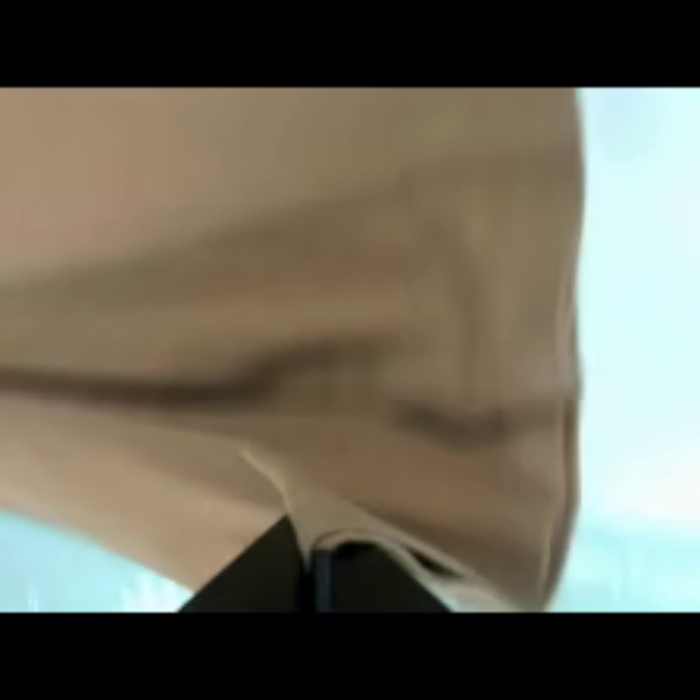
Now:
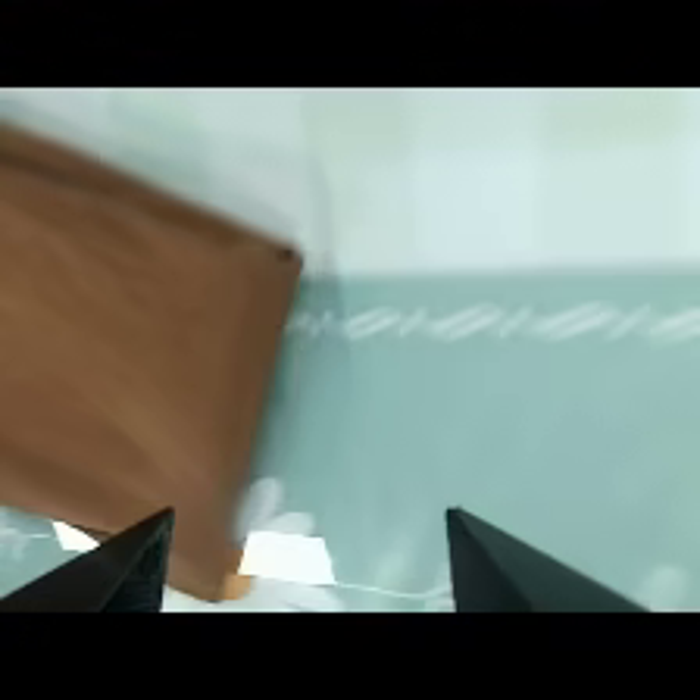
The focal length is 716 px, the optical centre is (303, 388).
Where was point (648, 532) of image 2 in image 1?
out of view
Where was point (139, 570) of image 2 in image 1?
on the gripper
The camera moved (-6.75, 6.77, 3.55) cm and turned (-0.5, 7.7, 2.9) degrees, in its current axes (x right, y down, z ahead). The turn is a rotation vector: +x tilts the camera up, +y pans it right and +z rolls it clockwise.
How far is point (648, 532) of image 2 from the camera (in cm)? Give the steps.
Match in image 1: out of view, so can't triangulate
Estimated depth ≈ 24.6 cm
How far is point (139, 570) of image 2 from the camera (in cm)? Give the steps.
Match in image 1: it moves with the camera, so can't triangulate
Estimated depth ≈ 16.4 cm
